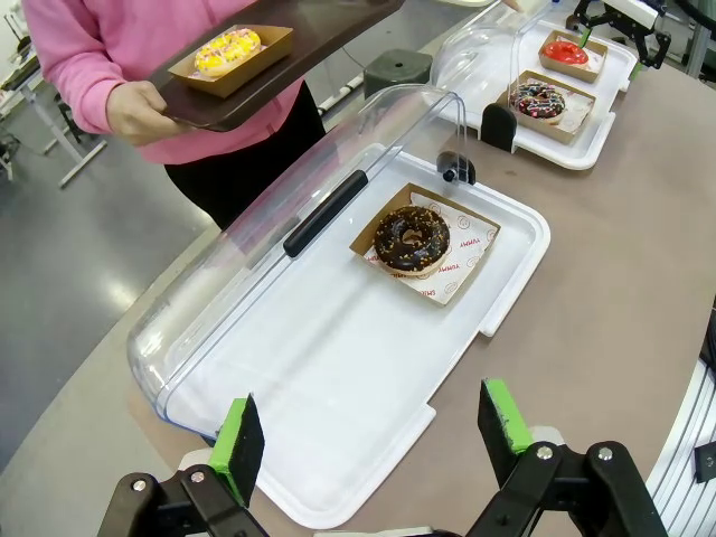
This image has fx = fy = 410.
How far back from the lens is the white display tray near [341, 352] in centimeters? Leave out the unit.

46.1

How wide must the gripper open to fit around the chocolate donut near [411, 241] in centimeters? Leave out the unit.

8.9

